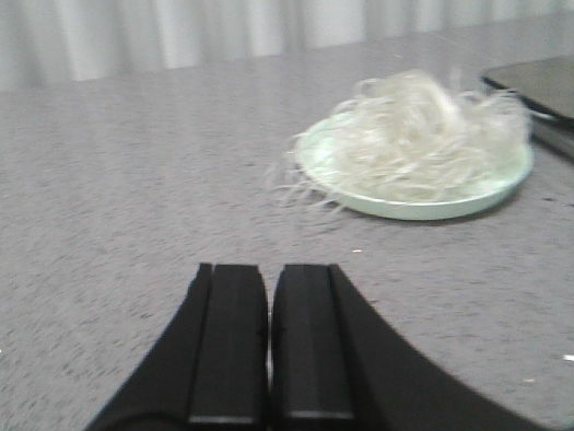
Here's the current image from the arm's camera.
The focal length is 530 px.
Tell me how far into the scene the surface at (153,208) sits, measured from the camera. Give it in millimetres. 428 millimetres
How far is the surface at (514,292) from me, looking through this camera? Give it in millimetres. 322 millimetres
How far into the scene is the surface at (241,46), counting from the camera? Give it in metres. 0.789 metres
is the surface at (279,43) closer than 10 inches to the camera no
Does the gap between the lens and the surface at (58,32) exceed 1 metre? no
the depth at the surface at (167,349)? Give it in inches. 3.3 inches
